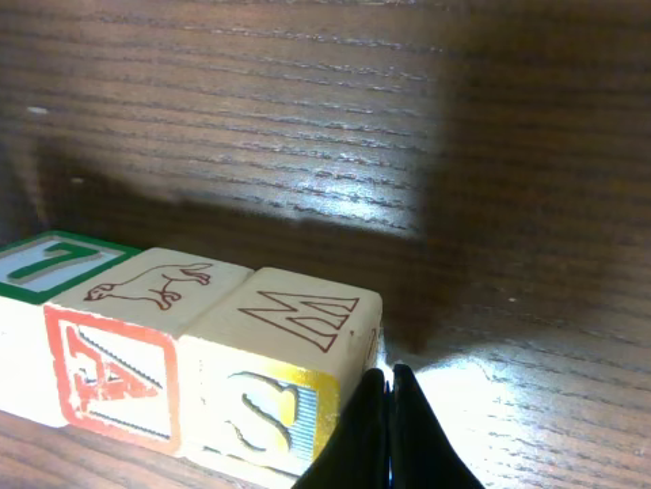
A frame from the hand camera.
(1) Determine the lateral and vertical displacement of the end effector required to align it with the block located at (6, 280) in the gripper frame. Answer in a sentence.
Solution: The alignment correction needed for the block located at (6, 280) in gripper coordinates is 7.8 cm to the left and 2.6 cm up.
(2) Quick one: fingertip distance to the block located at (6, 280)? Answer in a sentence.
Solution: The gap between the jaw tips and the block located at (6, 280) is about 8.2 cm.
